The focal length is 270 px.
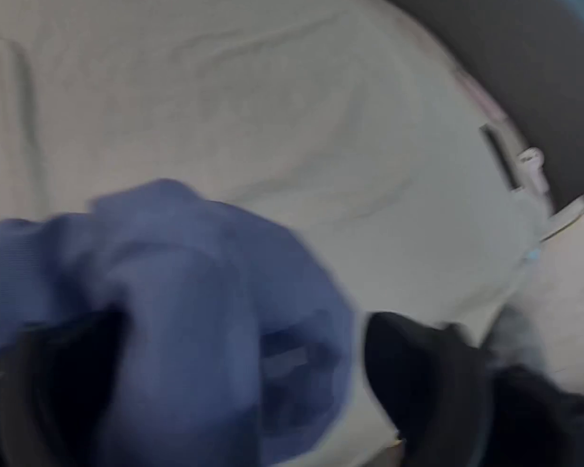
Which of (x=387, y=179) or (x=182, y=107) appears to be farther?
(x=387, y=179)

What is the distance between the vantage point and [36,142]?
4.76 inches

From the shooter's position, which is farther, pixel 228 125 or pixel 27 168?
pixel 228 125

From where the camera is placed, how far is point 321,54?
1.027ft

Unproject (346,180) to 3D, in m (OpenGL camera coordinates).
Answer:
(0.046, 0.043, -0.221)

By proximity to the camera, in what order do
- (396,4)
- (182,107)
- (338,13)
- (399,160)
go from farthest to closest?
(396,4) > (338,13) > (399,160) > (182,107)

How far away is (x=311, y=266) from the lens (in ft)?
0.567

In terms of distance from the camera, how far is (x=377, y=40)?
0.453m

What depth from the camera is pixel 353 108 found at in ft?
0.904

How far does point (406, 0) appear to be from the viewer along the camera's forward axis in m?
0.785

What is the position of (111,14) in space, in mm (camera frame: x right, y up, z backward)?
(-216, 270, -202)

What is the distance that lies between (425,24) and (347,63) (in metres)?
0.865

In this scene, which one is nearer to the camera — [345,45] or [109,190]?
[109,190]

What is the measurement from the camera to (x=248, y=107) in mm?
212

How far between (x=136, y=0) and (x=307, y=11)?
314 mm

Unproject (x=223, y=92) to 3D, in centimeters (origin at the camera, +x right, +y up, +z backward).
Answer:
(-5.7, 12.4, -20.9)

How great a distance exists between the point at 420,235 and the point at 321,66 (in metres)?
0.231

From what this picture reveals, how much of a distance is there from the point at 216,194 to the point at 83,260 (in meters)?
0.091

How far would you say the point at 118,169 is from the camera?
14.4cm

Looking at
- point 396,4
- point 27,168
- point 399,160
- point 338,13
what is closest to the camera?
point 27,168

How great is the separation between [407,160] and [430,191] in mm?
42

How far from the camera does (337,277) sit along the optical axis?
0.597 feet

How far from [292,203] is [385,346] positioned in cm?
12.0
